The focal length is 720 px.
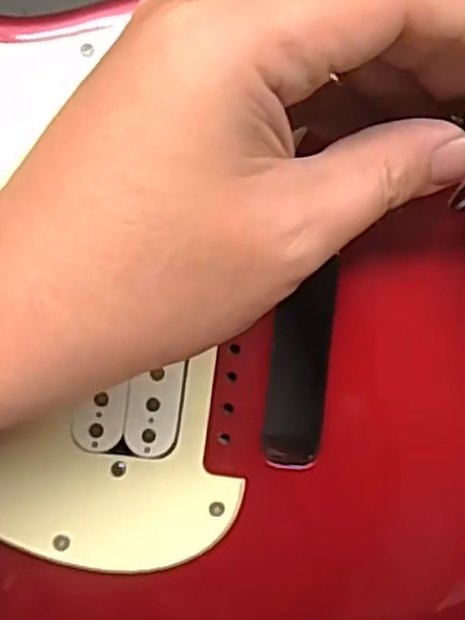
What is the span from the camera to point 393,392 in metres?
0.267

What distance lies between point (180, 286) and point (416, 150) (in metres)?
0.077

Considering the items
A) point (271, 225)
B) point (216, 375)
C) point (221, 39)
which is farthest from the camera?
point (216, 375)

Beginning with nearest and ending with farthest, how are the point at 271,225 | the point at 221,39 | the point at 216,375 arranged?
the point at 221,39 → the point at 271,225 → the point at 216,375

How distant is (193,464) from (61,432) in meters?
0.046

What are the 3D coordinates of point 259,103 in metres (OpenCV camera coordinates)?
(0.006, -0.046, 0.156)

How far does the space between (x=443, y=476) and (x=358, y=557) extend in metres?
0.042

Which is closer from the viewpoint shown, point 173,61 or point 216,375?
point 173,61

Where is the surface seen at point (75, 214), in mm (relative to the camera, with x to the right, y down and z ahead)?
(-35, -22, 163)

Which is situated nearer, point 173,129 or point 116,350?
point 173,129

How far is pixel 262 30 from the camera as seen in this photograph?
0.149 m

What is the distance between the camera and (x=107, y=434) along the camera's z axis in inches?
10.22

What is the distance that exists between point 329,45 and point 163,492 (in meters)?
0.167

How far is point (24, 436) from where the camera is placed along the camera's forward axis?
0.853 ft

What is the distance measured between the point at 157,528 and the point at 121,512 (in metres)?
0.013

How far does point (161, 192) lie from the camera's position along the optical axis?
158 mm

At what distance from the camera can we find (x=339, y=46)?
0.156 m

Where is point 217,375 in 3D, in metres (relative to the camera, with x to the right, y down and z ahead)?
(-0.005, 0.022, 0.262)

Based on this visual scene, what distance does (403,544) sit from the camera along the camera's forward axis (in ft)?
0.903

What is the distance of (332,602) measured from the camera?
27.4 cm

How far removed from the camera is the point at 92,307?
17.0 cm

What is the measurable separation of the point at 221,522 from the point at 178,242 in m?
0.133
